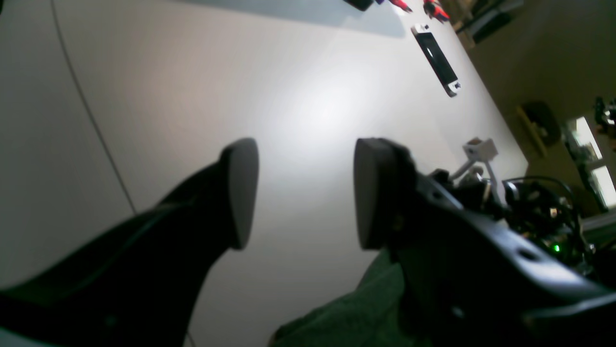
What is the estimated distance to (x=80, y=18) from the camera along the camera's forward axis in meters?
0.209

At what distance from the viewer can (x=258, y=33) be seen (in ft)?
1.087

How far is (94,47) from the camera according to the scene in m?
0.208

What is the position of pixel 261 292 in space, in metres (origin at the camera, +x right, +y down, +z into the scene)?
(-0.045, 0.100, 0.226)

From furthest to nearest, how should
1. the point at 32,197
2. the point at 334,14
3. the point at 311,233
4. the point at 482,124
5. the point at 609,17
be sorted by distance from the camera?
the point at 609,17 → the point at 482,124 → the point at 334,14 → the point at 311,233 → the point at 32,197

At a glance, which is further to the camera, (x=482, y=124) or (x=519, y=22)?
(x=519, y=22)

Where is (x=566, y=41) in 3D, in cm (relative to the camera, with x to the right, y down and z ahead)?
(144.9, -77.0, 146.6)

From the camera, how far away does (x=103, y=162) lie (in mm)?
186

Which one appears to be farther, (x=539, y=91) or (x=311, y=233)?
(x=539, y=91)

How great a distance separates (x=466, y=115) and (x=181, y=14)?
0.733m

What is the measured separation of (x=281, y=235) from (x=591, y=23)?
209.7 cm

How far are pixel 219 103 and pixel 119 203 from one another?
0.129 meters

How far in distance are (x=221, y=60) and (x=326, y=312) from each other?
0.919ft

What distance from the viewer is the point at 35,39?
0.185 metres

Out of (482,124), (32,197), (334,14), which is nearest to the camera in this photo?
(32,197)

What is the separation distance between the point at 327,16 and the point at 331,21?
0.011 metres

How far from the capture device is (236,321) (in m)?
0.206

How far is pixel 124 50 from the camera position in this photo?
22.2 centimetres

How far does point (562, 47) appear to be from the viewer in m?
1.485

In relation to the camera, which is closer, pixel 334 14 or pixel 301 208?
pixel 301 208

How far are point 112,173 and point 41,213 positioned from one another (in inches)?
1.76

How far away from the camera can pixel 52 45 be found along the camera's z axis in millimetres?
190

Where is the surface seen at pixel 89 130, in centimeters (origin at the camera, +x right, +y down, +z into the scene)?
(-16.2, -3.3, 18.7)
